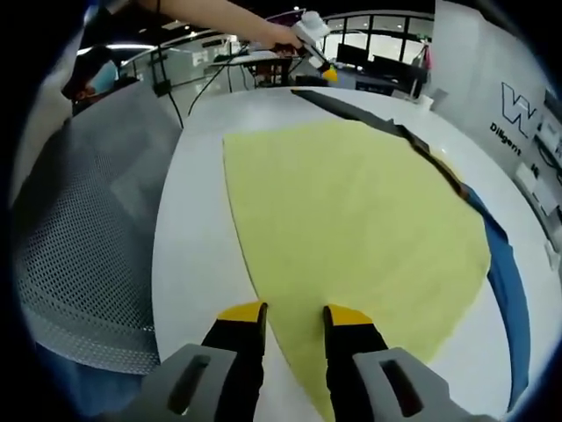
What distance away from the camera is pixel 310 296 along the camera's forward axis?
12.8 cm

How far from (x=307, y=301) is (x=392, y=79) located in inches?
113.99

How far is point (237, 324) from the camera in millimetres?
83

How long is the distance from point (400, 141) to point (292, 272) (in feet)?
1.10

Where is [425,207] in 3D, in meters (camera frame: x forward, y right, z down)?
(0.192, 0.169, -0.014)

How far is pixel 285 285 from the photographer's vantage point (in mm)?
134

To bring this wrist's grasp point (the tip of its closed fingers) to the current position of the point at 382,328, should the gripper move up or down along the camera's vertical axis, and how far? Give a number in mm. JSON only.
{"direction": "down", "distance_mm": 26}

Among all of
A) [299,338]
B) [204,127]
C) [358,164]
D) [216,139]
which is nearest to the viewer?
[299,338]

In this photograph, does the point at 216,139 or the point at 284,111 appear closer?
the point at 216,139

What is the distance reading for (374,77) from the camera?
1.60 m

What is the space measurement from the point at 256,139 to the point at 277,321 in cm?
25.7

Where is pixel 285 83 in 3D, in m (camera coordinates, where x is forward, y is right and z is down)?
(0.755, -0.030, -0.678)

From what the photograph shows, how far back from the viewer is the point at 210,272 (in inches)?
5.40

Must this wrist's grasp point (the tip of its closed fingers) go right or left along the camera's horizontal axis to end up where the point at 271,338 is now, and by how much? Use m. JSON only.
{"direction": "left", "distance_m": 0.025}

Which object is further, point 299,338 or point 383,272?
point 383,272

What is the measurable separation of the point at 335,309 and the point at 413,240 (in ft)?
0.40

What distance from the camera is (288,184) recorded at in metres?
0.20

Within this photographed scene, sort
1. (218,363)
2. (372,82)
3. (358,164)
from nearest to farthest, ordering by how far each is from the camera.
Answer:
(218,363) < (358,164) < (372,82)

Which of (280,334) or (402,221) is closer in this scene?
(280,334)

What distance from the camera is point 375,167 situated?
0.24 meters

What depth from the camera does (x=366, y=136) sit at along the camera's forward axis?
0.30 metres

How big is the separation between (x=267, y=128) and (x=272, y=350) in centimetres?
32.0

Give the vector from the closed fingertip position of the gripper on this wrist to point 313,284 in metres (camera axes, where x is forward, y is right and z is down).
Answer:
(0.006, 0.005, -0.006)

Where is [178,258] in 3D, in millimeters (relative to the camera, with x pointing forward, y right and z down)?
(143, -102, 36)

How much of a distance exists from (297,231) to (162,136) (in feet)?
1.01

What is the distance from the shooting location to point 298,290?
131 millimetres

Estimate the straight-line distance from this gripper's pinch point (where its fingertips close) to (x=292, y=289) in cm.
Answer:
1.2
